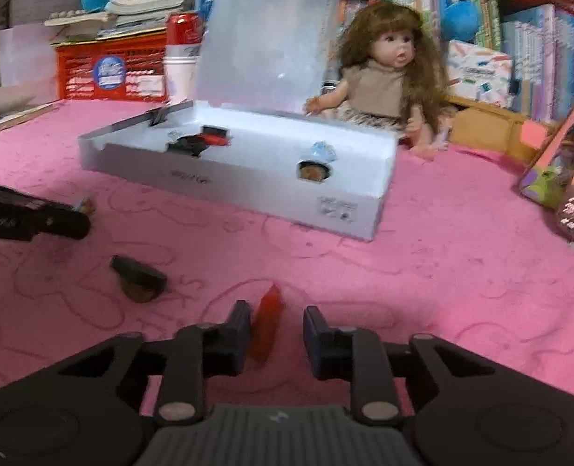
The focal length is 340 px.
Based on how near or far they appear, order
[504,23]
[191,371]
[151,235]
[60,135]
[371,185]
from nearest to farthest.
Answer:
[191,371] → [151,235] → [371,185] → [60,135] → [504,23]

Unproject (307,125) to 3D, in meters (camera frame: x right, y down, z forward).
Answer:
(0.028, -0.144, 0.451)

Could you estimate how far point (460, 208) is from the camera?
32.9cm

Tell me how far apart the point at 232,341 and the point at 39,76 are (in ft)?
2.924

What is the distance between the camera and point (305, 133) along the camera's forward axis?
453mm

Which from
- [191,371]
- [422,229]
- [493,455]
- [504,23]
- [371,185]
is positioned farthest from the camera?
[504,23]

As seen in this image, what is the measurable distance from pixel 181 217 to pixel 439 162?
37.1 cm

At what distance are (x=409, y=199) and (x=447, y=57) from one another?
34.7 cm

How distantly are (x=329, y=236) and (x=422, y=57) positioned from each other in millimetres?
373

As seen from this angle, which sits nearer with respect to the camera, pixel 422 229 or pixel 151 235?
pixel 151 235

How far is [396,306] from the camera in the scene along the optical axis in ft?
0.644

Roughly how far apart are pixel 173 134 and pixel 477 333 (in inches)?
15.76

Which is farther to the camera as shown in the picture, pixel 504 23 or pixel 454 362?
pixel 504 23

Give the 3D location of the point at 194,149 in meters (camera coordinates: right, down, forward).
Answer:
(-0.103, -0.093, 0.368)

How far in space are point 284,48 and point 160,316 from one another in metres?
0.508

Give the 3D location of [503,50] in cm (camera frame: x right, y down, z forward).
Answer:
(40.7, -33.8, 49.0)

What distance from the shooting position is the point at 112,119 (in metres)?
0.506

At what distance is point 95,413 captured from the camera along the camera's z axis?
1.97 inches

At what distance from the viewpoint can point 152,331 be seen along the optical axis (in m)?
0.161

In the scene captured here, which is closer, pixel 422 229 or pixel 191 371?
pixel 191 371

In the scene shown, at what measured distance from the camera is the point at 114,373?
2.55 inches

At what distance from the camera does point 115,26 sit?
0.578 meters

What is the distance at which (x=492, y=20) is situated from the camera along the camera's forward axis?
1.550ft
